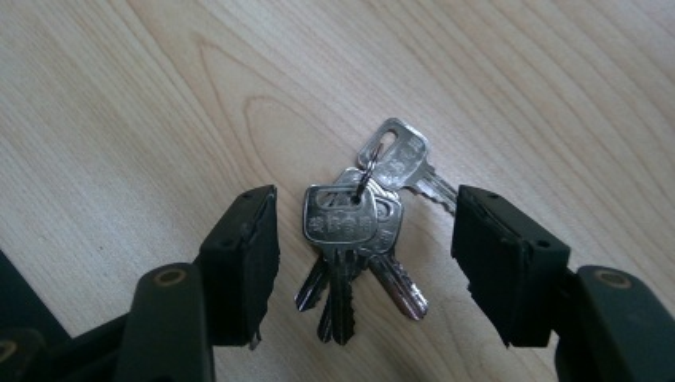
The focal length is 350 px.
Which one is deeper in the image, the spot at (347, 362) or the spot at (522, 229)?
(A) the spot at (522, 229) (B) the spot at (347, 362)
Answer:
(B) the spot at (347, 362)
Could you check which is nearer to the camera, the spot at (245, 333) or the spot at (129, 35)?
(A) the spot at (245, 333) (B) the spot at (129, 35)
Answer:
(A) the spot at (245, 333)
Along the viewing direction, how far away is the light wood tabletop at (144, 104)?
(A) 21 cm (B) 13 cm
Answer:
(B) 13 cm
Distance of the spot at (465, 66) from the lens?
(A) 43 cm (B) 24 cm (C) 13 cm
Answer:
(C) 13 cm
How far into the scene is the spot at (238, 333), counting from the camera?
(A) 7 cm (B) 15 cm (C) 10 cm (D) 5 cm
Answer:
(A) 7 cm
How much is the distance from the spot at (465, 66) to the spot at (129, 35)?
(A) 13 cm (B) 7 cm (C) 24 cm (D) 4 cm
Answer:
(A) 13 cm
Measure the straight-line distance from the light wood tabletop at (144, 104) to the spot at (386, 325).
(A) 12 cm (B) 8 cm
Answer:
(A) 12 cm
